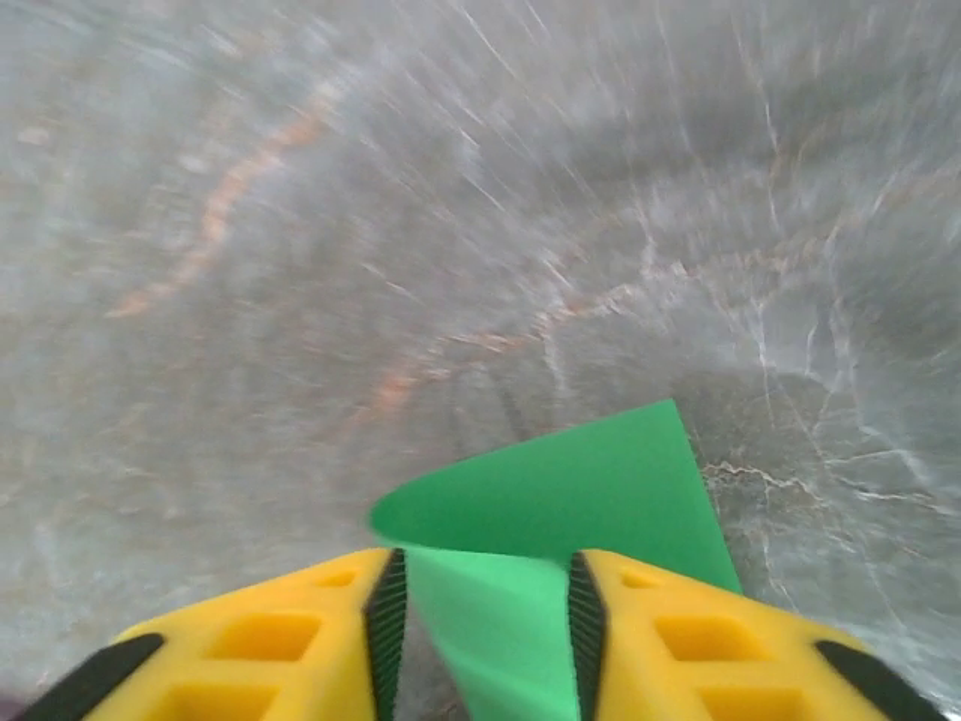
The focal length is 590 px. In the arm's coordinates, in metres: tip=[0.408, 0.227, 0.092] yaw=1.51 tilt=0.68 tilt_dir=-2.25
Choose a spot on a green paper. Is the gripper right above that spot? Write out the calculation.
Green paper: at (488, 526)
Where the gripper would land: (640, 471)
Offset right in the image ~ -0.046 m
Offset up in the image ~ -0.023 m
Image right, in the arm's axes = (cos(yaw), sin(yaw)) = (cos(1.51), sin(1.51)) = (0.061, 0.998)
Image up, in the arm's axes = (-sin(yaw), cos(yaw)) = (-0.998, 0.061)
Move = offset right * image right + offset up * image up = -0.046 * (0.061, 0.998) + (-0.023) * (-0.998, 0.061) = (0.020, -0.047) m
Target = tip + move = (0.408, 0.227) + (0.020, -0.047) = (0.428, 0.180) m
Length of the move = sqrt(0.020**2 + (-0.047)**2) = 0.051 m
Lined up (within 0.02 m)? 0.051 >= 0.02, so no
